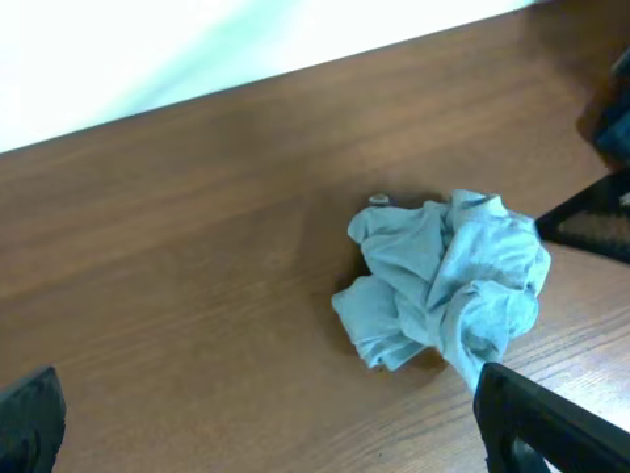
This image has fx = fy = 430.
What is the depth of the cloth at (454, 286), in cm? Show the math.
True size ≈ 14.5 cm
Edges: (368, 266), (537, 306)
Apparent size = √((537 − 368)² + (306 − 266)²) = 174 px
Distance from the camera = focal length × true size ÷ apparent size = 430 × 14.5 ÷ 174 = 35.8 cm
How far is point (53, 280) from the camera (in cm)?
40.4
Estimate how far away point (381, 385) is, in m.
0.411
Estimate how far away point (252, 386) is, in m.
0.397
